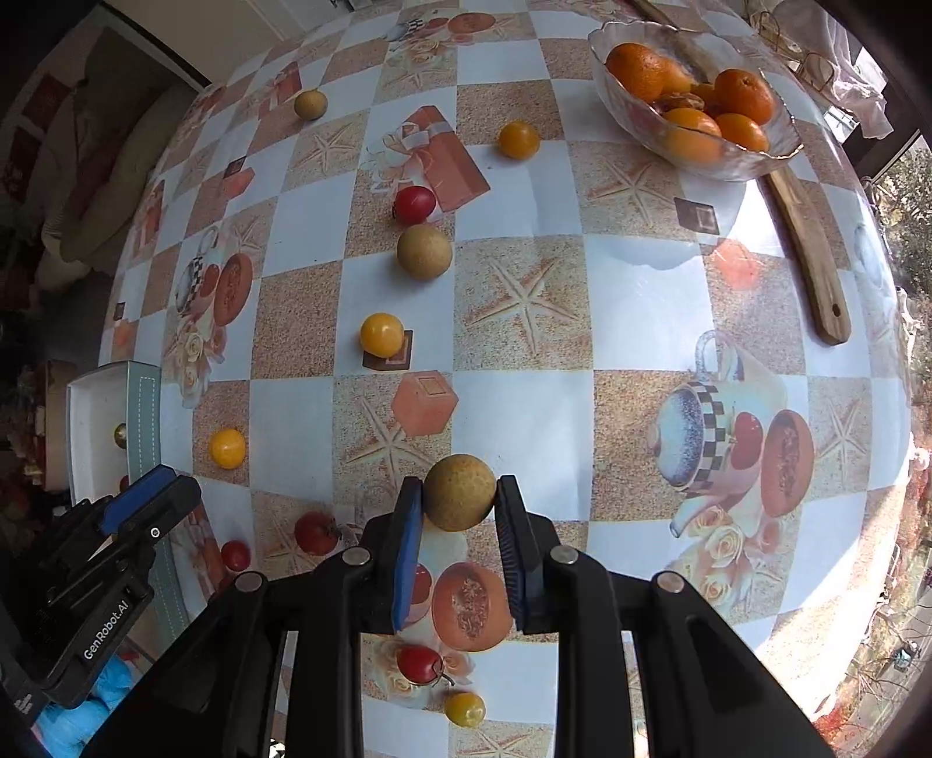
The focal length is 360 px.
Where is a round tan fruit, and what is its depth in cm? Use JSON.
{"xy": [459, 491], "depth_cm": 10.7}
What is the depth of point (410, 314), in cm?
17.1
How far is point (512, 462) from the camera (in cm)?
15.5
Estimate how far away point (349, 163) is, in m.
0.189
